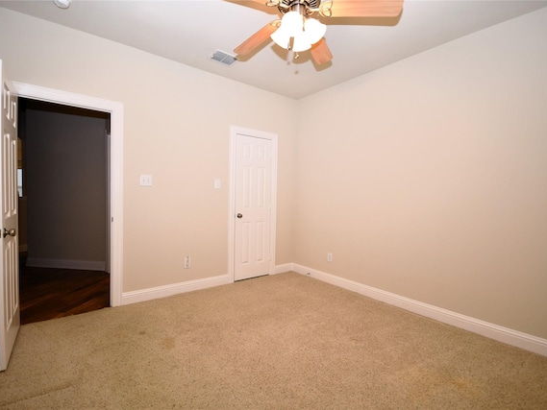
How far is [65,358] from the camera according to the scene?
2.04 metres

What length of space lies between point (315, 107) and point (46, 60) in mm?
3109

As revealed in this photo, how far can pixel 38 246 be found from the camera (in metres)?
4.59

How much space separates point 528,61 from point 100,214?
5.51 metres

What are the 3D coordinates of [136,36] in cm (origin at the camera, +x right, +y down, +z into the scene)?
(-135, -166, 275)

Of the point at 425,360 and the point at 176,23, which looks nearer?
the point at 425,360

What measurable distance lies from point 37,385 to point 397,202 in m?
3.38

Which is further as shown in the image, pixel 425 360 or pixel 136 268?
pixel 136 268

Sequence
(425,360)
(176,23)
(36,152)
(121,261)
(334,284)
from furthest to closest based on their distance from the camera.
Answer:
(36,152), (334,284), (121,261), (176,23), (425,360)

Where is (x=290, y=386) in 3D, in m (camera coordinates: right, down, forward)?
(0.11, 1.15, 1.79)

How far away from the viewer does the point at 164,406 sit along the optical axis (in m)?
1.60

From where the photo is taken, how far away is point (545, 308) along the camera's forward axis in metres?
2.22

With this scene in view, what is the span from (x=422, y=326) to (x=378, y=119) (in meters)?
2.26

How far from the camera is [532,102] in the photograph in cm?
226

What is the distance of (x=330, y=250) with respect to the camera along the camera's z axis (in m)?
3.92

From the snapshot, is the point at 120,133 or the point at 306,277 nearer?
the point at 120,133

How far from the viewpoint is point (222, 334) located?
2427mm

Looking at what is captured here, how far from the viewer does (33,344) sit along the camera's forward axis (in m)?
2.21

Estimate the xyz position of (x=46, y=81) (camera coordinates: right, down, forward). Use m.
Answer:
(-2.07, -1.13, 2.56)

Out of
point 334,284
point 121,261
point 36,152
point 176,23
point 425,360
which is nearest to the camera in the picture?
point 425,360

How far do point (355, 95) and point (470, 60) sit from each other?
49.2 inches

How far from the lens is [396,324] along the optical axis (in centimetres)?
269

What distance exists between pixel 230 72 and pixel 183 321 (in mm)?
2903
